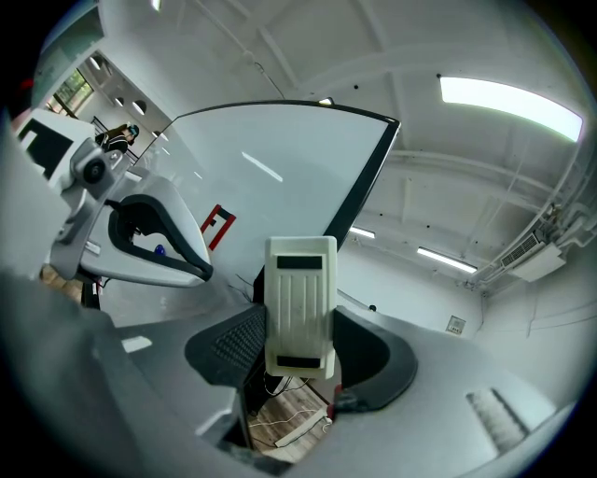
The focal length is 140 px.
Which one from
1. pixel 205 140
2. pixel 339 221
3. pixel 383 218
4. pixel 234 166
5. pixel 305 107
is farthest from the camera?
pixel 383 218

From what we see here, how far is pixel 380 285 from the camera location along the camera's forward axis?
346.5cm

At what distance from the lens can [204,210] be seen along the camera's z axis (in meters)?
0.178

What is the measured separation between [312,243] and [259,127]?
0.895ft

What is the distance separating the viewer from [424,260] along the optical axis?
2809 millimetres

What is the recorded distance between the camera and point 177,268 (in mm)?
80

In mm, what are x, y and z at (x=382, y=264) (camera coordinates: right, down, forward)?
(2395, 780, 3649)

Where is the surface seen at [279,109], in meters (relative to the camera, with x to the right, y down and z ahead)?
(-0.043, -0.283, 0.248)

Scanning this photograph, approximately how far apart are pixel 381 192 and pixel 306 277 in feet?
10.001

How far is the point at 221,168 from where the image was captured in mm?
205

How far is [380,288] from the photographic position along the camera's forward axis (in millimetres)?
3441

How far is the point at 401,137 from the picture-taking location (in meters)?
1.482

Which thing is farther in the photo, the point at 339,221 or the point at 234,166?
the point at 234,166

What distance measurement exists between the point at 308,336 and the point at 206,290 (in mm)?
124

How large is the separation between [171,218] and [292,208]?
11.1 centimetres

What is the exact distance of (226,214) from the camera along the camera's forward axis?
16.6 cm

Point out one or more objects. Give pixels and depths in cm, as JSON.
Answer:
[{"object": "white ribbed block", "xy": [300, 300], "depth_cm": 8.6}]

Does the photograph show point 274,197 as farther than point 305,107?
No
